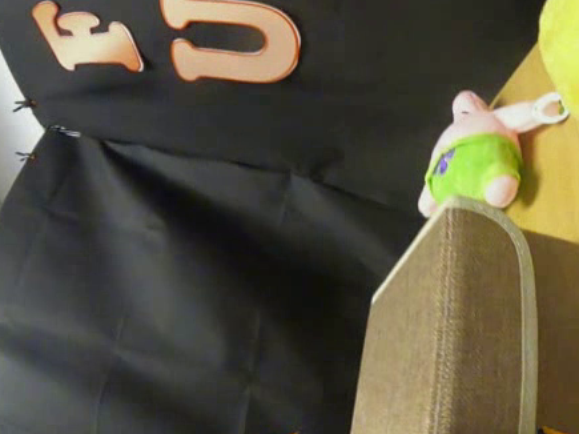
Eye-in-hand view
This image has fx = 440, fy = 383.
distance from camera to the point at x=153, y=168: 1.21 m.
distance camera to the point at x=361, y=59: 0.78 m.
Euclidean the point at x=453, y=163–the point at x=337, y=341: 0.67 m.
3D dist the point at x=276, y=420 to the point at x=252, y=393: 0.09 m.
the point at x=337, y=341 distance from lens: 1.01 m.
